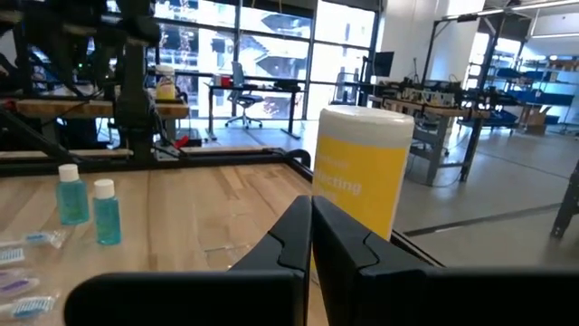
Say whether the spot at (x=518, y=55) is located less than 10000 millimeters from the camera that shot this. yes
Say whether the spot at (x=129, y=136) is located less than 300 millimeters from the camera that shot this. no
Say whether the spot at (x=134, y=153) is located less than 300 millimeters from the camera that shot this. no
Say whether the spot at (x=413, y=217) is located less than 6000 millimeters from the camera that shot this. yes
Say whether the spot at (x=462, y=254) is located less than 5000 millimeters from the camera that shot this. yes
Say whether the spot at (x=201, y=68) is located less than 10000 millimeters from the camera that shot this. yes
